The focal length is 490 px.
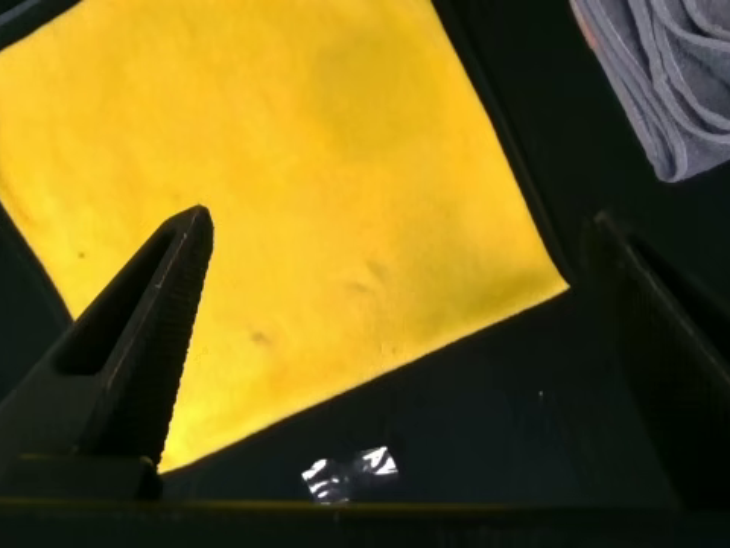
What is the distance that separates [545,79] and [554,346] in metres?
0.15

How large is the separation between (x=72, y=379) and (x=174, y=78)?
0.819 ft

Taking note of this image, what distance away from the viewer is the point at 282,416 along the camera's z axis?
0.990 feet

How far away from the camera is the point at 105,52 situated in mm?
275

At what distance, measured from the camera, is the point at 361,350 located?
0.30 m

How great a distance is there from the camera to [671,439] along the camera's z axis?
92 mm

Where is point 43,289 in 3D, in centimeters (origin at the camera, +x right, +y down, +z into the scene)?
(-20.0, 1.0, 29.6)

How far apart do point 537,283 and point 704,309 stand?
201mm

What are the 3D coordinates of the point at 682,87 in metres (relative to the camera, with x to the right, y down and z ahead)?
(0.169, -0.100, 0.266)

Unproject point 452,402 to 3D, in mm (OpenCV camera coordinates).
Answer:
(53, 78, 301)

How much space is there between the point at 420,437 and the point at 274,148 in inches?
7.68

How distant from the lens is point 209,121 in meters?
0.28

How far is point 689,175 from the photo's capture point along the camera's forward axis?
0.28 meters

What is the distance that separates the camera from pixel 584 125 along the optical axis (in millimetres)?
280

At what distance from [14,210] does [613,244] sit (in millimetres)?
324

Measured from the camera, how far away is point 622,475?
0.31 m

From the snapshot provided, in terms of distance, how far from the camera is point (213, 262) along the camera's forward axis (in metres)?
0.29

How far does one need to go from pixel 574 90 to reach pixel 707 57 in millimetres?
66
